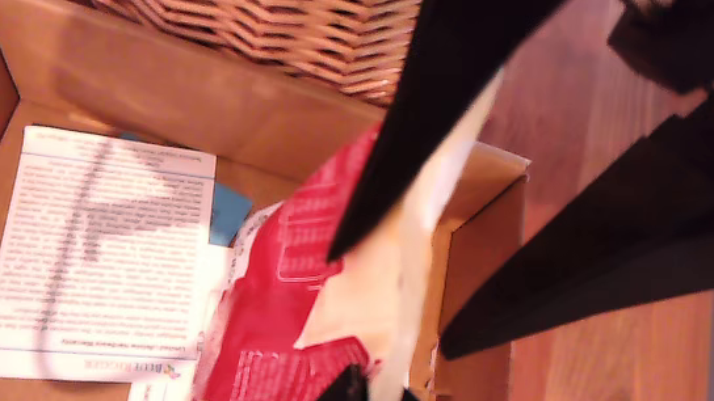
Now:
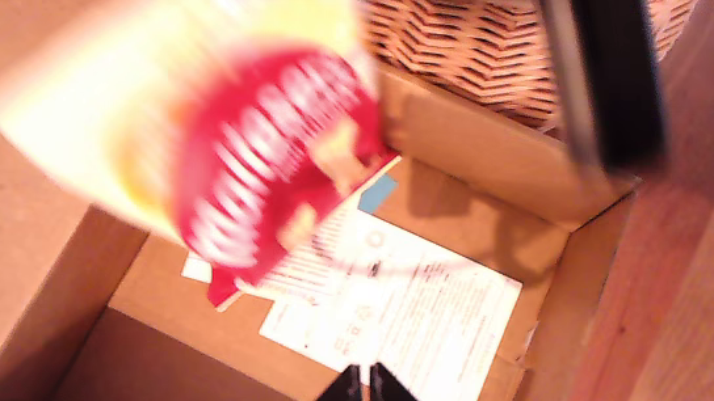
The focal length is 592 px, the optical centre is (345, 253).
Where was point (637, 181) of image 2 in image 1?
[526, 163]
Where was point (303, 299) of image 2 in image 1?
[158, 369]
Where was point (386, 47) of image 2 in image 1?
[215, 33]
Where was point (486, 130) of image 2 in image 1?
[354, 125]
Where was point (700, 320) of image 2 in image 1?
hidden
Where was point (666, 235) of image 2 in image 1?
[540, 219]
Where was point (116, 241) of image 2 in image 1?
out of view
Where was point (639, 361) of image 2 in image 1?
[545, 357]
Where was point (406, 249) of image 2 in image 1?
hidden
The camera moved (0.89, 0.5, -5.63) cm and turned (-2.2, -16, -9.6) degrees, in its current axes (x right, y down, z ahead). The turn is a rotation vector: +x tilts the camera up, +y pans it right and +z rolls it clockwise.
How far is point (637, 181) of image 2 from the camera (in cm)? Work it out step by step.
In image 1: (526, 163)
Lens distortion: small
Corrected for the turn = (526, 163) rotated by (2.2, 16, 9.6) degrees = (748, 176)
Disparity in x = 748 - 637 = 111 px
Pixels from centre = 748 - 345 = 403 px
Depth = (focal length * move right - pixels from centre * move ahead) / disparity = (592 * 0.89 - 403 * (-5.63)) / 111 = (526.88 - (-2268.89)) / 111 = 2795.77 / 111 = 25.2 cm
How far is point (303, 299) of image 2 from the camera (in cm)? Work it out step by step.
In image 1: (158, 369)
Lens distortion: small
Corrected for the turn = (158, 369) rotated by (2.2, 16, 9.6) degrees = (315, 323)
Disparity in y = 323 - 299 = 24 px
Pixels from centre = 323 - 253 = 70 px
Depth = (focal length * move down - pixels from centre * move ahead) / disparity = (592 * 0.5 - 70 * (-5.63)) / 24 = (296 - (-394.1)) / 24 = 690.1 / 24 = 28.8 cm
